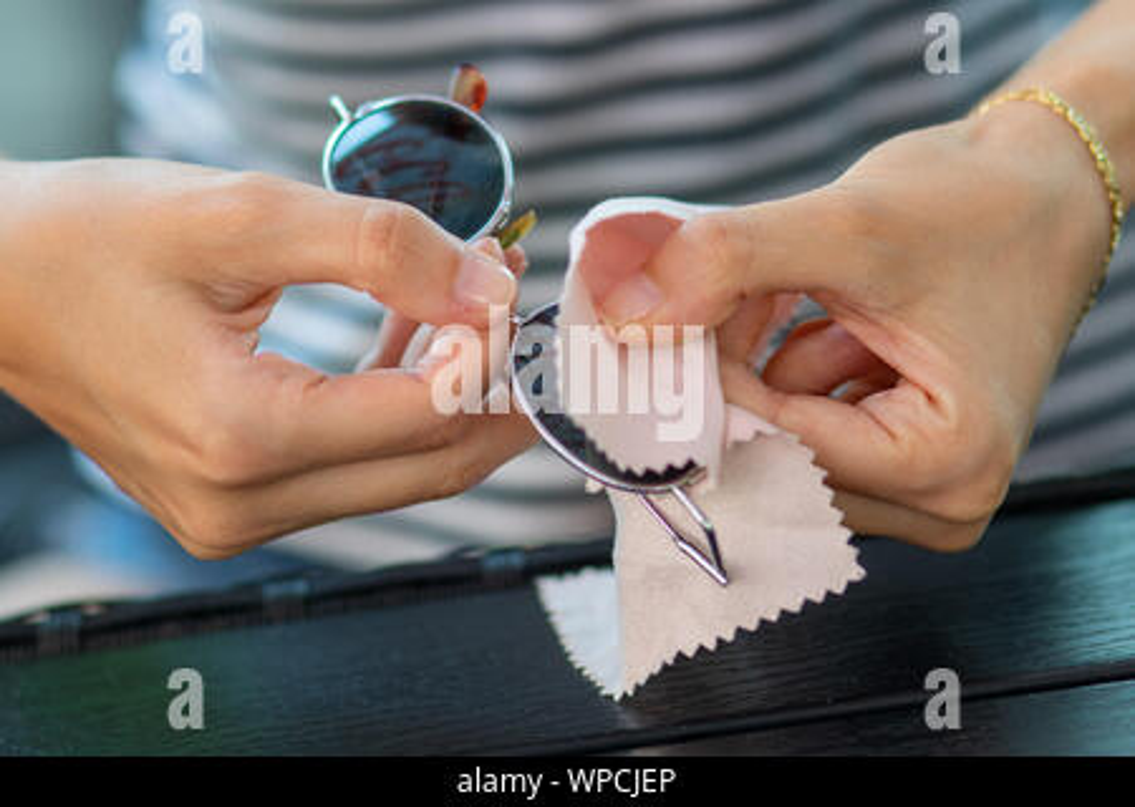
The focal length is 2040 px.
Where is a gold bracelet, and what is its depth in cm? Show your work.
Location: (1098, 165)
Endpoints: (1042, 89), (1105, 278)
Span in the image = √((1105 - 1042)² + (278 - 89)²) = 199 px
Real span ≈ 5.7 cm
Distance from the camera = focal length × real span / span in the image = 2040 × 5.7 / 199 = 58.4 cm
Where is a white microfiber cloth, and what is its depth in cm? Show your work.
Location: (659, 437)
Endpoints: (614, 200), (715, 644)
Span in the image = √((715 - 614)² + (644 - 200)²) = 455 px
Real span ≈ 11.6 cm
Distance from the camera = focal length × real span / span in the image = 2040 × 11.6 / 455 = 52.0 cm
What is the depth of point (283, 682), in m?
0.568
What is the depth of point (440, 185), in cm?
58.1
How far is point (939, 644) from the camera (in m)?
0.549
